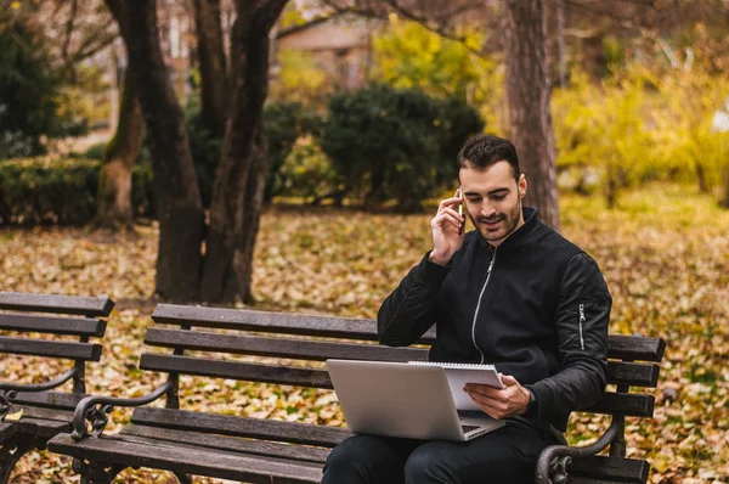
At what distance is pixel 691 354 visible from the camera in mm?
12565

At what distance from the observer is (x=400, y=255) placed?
69.3 ft

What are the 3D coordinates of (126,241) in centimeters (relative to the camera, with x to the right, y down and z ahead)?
(-333, -1, 2322)

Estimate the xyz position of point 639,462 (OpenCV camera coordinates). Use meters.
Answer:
(0.95, 0.76, 5.69)

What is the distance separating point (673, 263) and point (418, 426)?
15.9m

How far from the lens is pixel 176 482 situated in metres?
8.51

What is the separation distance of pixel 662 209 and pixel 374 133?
7326 mm

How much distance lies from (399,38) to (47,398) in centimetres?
3566

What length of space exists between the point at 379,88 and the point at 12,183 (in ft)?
27.2

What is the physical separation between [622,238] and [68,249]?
27.7ft

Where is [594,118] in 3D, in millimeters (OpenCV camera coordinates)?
(4546, -2435, 32717)

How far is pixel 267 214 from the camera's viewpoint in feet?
91.1

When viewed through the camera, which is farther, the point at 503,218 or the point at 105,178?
the point at 105,178

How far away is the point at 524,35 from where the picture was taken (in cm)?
1741

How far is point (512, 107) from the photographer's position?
57.6 ft

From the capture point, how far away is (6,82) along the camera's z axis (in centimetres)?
3139

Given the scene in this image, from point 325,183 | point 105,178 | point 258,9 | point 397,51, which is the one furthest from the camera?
point 397,51

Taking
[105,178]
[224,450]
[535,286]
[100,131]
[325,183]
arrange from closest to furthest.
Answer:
1. [535,286]
2. [224,450]
3. [105,178]
4. [325,183]
5. [100,131]

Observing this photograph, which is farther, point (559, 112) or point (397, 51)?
point (397, 51)

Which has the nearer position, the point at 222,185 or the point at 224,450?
the point at 224,450

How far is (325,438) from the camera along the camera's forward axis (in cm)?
679

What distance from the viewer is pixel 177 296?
15.1 meters

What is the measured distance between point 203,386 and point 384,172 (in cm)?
1841
